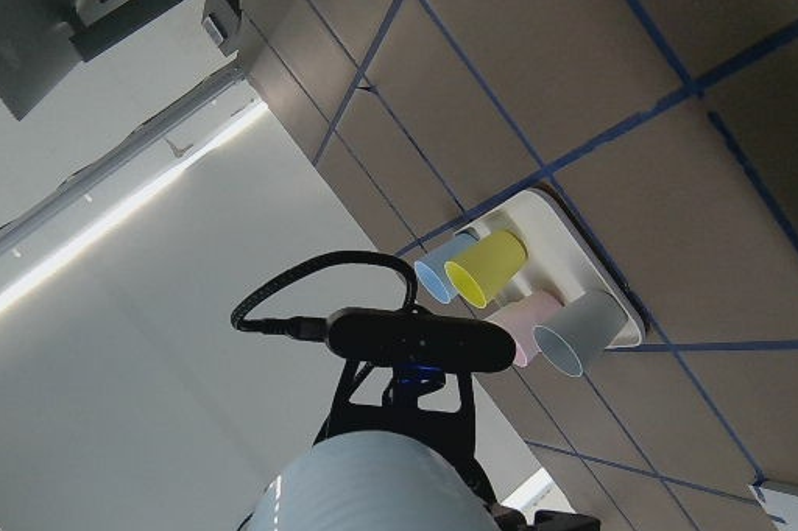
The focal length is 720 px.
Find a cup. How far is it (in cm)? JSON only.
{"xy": [586, 324], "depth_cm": 80.2}
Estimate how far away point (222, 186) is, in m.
2.432
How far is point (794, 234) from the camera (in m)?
0.541
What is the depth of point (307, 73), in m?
1.129
